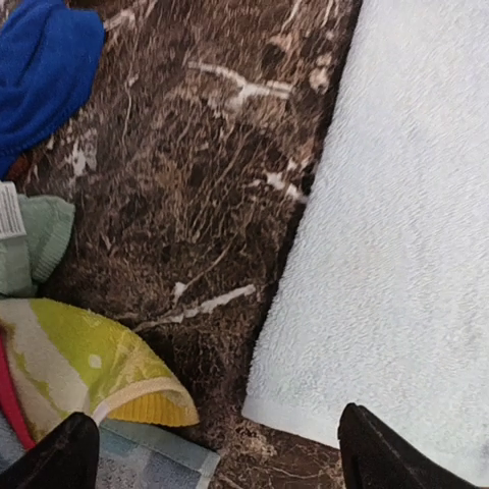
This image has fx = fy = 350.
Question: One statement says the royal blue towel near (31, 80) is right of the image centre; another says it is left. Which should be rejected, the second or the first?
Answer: the first

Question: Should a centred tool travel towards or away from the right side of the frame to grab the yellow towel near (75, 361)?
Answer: away from

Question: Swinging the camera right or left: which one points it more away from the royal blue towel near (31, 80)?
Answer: right

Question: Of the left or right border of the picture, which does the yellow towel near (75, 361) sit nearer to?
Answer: left

